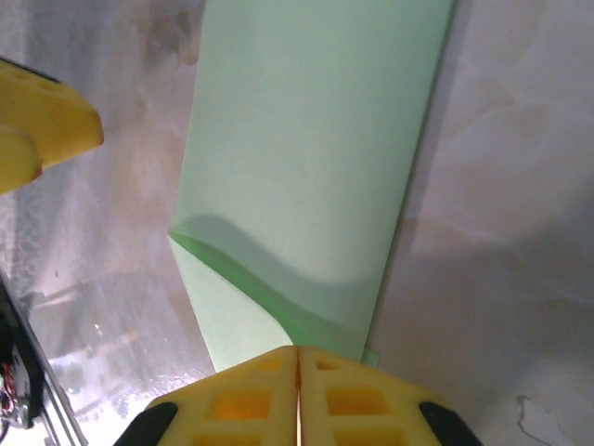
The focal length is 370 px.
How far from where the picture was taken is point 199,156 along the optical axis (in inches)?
5.82

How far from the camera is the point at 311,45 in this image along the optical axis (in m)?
0.11

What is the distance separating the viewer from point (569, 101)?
0.07 meters

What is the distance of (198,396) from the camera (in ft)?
0.22

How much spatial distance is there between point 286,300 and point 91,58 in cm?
19.6

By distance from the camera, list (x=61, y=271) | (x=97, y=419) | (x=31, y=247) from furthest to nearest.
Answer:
1. (x=31, y=247)
2. (x=61, y=271)
3. (x=97, y=419)

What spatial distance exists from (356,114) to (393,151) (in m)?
0.01

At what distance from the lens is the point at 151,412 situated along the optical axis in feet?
0.20

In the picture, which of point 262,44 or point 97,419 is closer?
point 262,44

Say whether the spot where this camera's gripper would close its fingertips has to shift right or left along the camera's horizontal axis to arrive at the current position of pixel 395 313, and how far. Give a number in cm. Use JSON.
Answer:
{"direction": "right", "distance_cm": 2.5}

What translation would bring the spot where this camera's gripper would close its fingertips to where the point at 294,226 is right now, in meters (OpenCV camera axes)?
(-0.001, -0.036, 0.023)

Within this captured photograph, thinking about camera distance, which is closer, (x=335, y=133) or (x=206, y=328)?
(x=335, y=133)

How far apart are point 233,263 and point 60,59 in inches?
8.67

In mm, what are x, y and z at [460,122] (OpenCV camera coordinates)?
(37, -23, 81)

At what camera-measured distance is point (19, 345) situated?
1.164ft

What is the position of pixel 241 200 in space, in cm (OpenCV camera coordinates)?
(-2.0, -1.0, 13.2)

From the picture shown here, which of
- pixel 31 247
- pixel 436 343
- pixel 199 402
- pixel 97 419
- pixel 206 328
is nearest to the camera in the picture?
pixel 199 402

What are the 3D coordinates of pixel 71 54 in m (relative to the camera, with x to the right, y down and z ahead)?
(-0.148, -0.112, 0.235)

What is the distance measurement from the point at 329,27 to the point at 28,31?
31.4cm

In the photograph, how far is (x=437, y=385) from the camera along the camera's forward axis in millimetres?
88

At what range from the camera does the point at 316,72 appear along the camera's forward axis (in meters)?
0.11

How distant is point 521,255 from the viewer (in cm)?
7.5

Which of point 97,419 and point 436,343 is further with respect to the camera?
point 97,419

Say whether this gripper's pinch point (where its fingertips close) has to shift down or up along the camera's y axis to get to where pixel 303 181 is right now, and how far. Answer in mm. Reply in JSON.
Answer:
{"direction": "up", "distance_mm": 49}

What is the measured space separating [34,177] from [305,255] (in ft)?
0.30

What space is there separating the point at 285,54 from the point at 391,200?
0.193 feet

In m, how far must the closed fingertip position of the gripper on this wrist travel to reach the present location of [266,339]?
0.04
